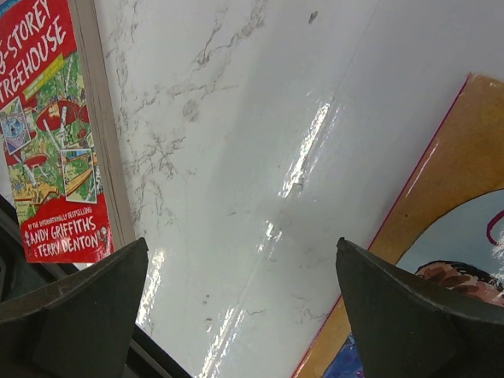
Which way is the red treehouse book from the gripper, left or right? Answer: left
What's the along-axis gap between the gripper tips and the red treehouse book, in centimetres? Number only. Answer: 16.9
